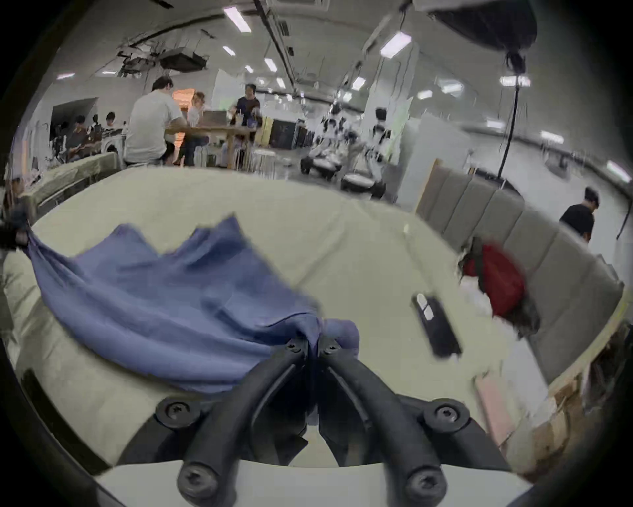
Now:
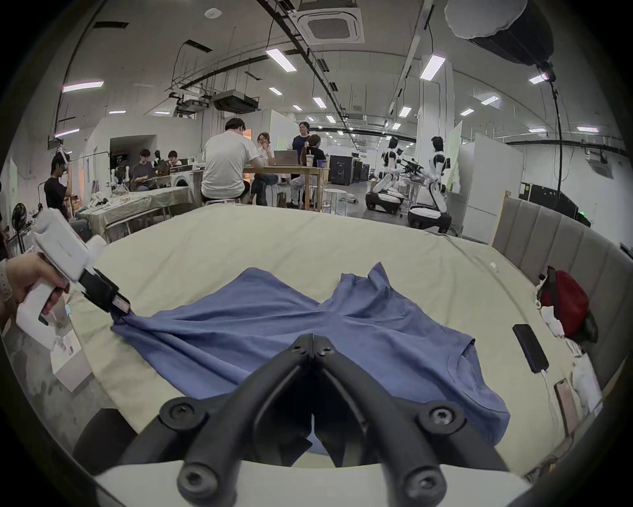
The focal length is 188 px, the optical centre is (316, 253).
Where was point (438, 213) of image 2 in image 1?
[372, 181]
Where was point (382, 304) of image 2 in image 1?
[218, 258]
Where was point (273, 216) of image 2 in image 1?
[175, 176]
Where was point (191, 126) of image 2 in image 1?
[134, 86]
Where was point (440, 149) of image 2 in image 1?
[382, 120]
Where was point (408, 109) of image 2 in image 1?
[362, 81]
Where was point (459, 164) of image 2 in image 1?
[402, 138]
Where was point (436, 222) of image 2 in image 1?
[368, 189]
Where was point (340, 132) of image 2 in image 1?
[289, 97]
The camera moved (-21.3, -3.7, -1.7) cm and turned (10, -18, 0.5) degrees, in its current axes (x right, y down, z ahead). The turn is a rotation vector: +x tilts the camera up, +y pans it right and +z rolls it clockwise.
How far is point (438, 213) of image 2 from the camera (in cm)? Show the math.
In image 1: (372, 181)
Lens distortion: too large to triangulate
Estimated depth ~ 245.3 cm
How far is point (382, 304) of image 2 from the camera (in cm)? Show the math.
In image 1: (218, 258)
Lens distortion: too large to triangulate
Estimated depth ~ 36.8 cm
